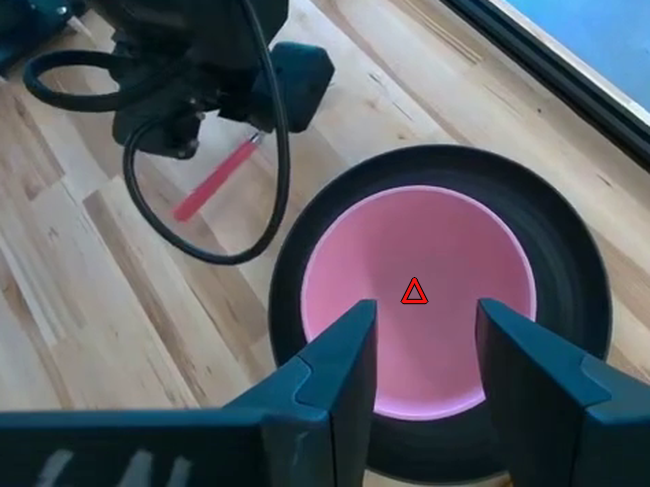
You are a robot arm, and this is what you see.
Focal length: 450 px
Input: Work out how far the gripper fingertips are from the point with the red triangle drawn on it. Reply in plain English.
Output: It measures 9.5 inches.
